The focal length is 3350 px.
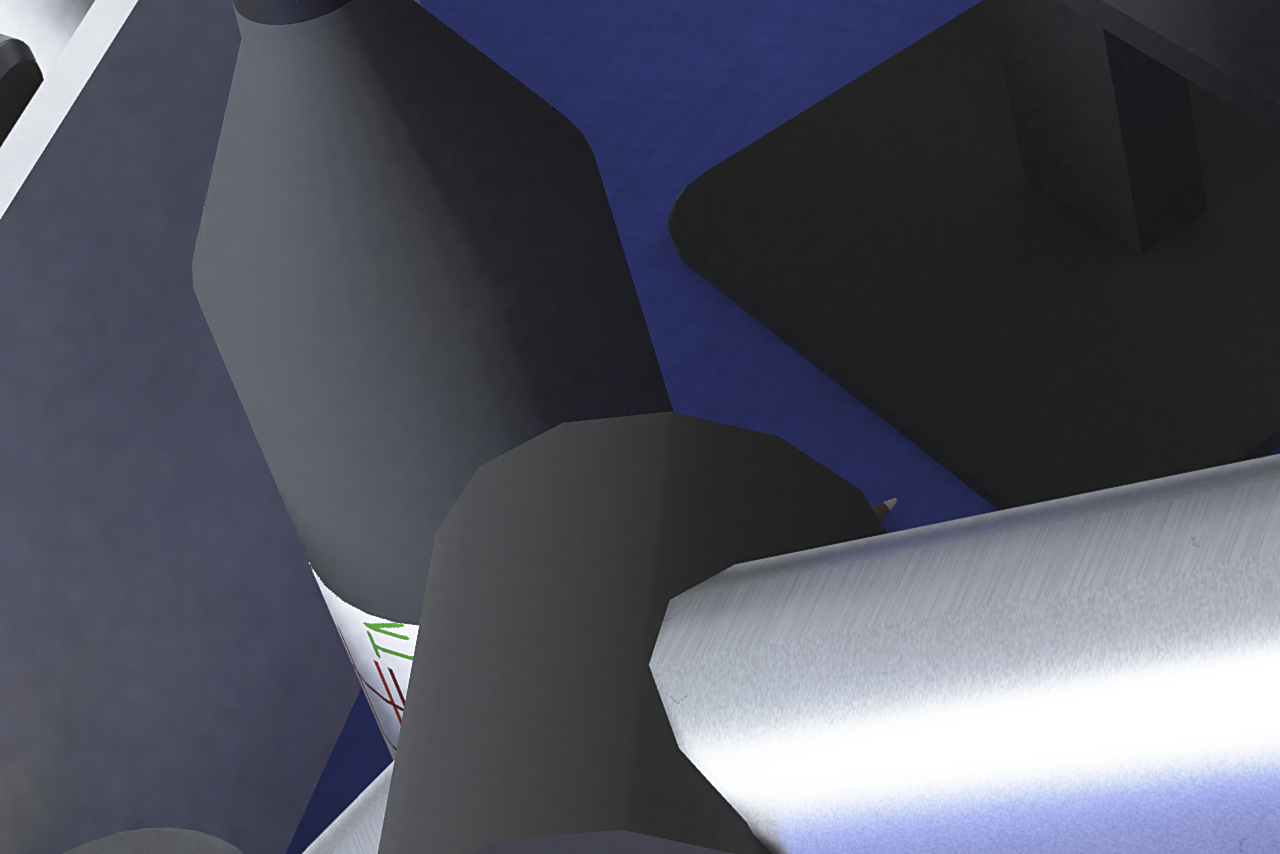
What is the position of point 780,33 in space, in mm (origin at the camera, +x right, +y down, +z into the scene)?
(47, -131, 1112)

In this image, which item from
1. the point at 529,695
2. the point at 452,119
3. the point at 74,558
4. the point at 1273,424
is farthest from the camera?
the point at 1273,424

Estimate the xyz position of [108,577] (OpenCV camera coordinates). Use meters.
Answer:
(-0.128, 0.036, 0.804)

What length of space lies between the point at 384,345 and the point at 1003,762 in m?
0.213

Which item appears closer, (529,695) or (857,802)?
(857,802)

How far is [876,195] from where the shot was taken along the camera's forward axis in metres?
1.023

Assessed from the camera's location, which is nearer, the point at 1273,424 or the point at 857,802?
the point at 857,802

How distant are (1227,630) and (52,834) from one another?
393 mm

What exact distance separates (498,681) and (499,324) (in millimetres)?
133

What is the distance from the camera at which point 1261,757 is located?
461mm

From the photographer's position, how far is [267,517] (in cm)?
87.8

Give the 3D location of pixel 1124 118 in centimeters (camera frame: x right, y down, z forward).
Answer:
(13.6, -8.7, 94.3)

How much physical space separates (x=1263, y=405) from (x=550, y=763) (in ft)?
1.420

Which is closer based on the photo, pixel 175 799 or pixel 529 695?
pixel 529 695

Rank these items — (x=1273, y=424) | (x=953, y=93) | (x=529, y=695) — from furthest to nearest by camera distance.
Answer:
(x=953, y=93), (x=1273, y=424), (x=529, y=695)

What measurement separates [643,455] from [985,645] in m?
0.102

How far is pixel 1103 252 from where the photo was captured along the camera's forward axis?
3.213 ft

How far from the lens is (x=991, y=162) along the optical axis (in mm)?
1021

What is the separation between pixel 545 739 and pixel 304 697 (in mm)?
375

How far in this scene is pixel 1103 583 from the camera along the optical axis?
48.3 centimetres

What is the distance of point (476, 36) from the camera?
45.35 inches

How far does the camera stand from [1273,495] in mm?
474

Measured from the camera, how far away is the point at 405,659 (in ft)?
2.402
